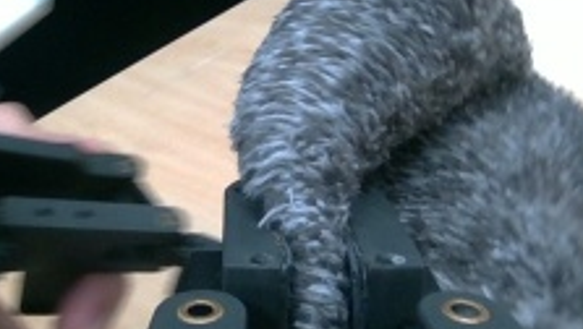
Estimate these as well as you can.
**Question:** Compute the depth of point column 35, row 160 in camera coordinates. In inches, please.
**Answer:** 5.9 inches.

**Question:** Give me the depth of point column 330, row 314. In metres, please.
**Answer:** 0.079 metres.

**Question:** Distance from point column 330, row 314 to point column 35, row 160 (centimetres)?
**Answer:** 10.5 centimetres.

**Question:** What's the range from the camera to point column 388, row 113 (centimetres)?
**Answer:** 10.0 centimetres.

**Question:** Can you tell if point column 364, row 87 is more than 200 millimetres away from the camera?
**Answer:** No.

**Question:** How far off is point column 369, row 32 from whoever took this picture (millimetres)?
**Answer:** 101 millimetres.

